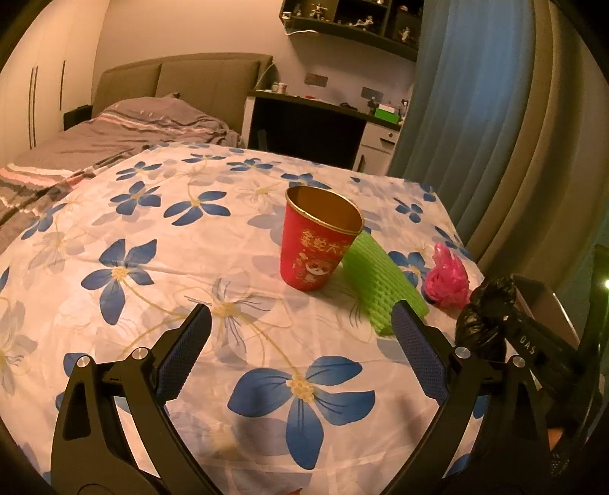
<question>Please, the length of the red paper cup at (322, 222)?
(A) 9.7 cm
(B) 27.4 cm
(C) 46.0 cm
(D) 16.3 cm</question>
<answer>A</answer>
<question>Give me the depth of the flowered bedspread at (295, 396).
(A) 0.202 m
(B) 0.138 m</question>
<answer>B</answer>
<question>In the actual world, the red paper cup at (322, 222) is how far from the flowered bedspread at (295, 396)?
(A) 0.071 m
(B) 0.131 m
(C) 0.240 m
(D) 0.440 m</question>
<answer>B</answer>
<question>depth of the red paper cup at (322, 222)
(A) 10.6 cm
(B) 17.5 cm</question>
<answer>B</answer>
